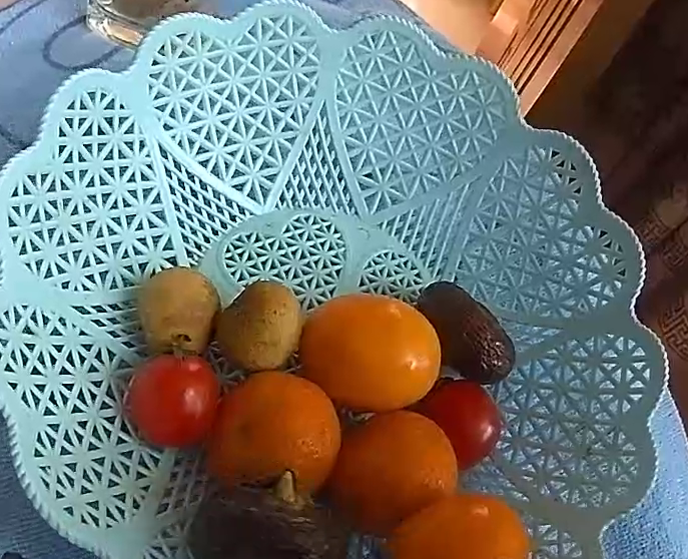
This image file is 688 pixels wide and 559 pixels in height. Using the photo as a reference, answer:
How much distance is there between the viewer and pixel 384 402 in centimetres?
18.0

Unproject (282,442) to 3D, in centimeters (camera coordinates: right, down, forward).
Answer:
(-1.6, 4.3, 16.0)

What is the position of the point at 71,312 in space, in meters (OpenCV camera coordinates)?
(-0.078, 0.008, 0.166)

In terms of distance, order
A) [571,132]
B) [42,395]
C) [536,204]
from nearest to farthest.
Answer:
1. [42,395]
2. [536,204]
3. [571,132]

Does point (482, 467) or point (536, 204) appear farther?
point (536, 204)

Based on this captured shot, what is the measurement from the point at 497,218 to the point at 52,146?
0.161m

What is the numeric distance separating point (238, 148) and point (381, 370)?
0.098 m

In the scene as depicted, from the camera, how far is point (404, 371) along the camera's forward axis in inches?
7.14

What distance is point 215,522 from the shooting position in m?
0.146

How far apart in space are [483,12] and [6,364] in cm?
258.0

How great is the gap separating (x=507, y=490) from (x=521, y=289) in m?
0.077

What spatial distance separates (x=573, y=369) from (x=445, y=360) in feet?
0.176

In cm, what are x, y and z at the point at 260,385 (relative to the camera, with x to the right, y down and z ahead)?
(-2.3, 2.9, 16.8)

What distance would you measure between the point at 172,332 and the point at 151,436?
32 millimetres

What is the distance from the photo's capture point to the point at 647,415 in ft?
0.614

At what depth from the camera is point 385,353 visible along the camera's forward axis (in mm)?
180

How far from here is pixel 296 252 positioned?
0.223 meters

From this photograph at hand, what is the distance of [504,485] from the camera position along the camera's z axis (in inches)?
7.67

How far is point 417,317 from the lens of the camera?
0.190 m

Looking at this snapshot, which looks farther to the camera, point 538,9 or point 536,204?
point 538,9

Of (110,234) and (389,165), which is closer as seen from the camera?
(110,234)

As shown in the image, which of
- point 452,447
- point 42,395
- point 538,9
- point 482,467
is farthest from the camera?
point 538,9

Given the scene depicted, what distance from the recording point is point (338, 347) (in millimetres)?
179
